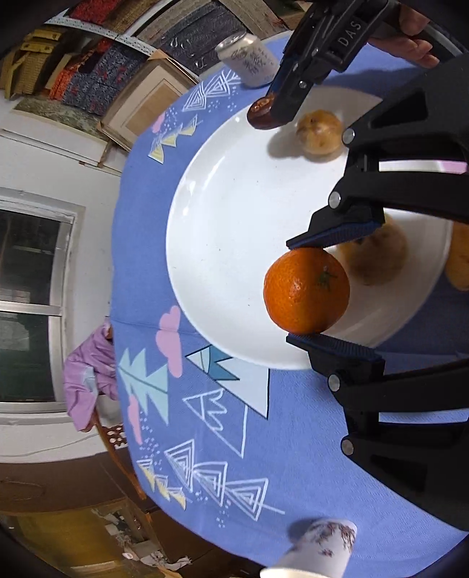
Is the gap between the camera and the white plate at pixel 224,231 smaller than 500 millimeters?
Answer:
Yes
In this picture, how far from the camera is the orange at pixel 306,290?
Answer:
96 millimeters
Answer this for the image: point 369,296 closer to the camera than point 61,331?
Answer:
Yes
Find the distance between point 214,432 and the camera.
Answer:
209 millimeters
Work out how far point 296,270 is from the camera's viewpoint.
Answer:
99 millimeters
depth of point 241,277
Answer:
198 millimeters
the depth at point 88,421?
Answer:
640 millimeters
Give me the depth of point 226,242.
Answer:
214 millimeters
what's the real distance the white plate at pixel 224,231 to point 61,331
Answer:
1207 millimeters
